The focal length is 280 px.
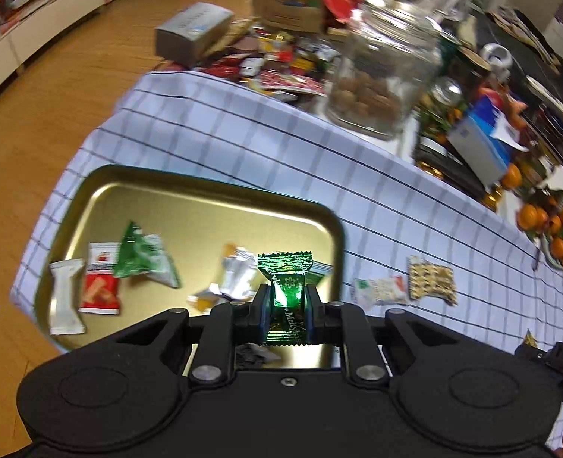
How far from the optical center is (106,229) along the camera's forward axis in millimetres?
264

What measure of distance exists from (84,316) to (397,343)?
0.280 meters

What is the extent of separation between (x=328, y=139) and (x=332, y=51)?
0.691 feet

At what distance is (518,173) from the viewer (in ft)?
1.045

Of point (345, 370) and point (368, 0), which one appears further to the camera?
point (368, 0)

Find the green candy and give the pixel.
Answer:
[287, 281]

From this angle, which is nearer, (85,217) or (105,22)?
(85,217)

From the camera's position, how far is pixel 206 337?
77 mm

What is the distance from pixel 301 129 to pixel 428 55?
179mm

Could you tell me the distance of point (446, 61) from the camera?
353mm

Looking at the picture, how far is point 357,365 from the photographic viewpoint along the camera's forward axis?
62 mm

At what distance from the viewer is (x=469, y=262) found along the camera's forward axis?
0.984 feet

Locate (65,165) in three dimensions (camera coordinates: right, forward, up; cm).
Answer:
(-62.8, 61.4, 17.9)

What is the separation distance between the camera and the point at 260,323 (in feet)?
0.320

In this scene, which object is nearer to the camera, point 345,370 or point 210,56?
point 345,370

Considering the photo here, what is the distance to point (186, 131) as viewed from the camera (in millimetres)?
286

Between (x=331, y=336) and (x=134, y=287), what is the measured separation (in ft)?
0.724

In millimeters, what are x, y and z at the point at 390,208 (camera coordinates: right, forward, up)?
(127, 308, 24)
